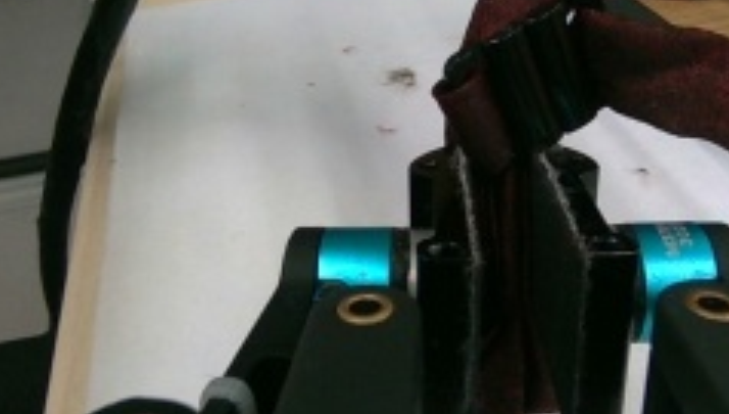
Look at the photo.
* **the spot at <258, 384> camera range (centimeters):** 7
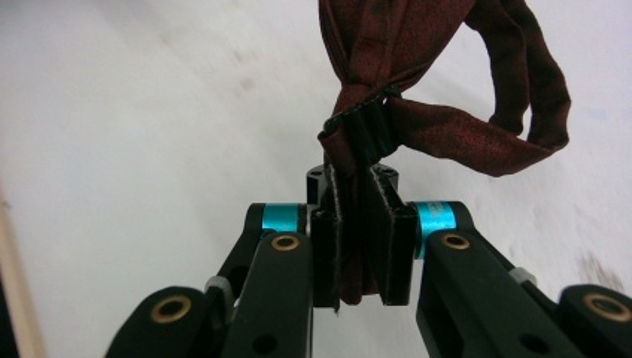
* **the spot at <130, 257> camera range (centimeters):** 17
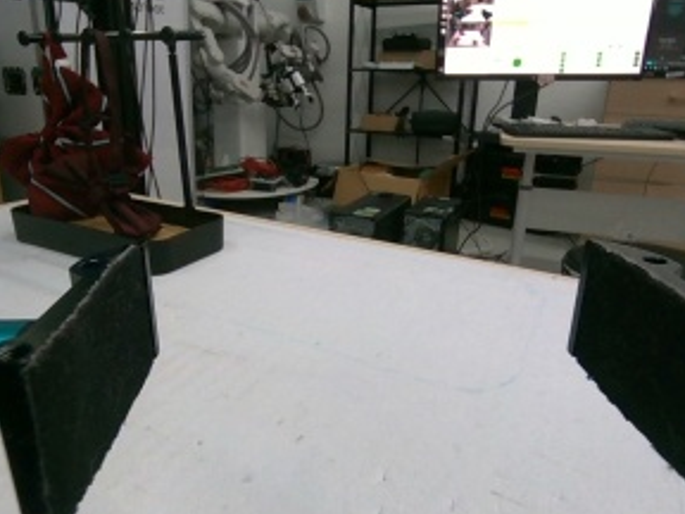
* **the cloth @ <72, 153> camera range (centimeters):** 49
